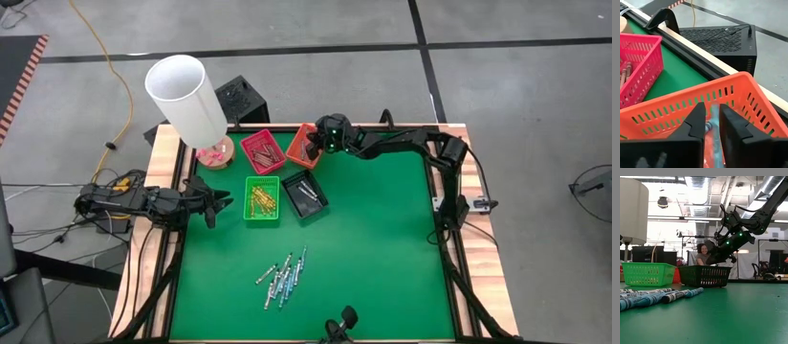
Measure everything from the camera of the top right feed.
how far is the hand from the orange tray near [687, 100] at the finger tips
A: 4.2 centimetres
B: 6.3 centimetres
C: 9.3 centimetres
B
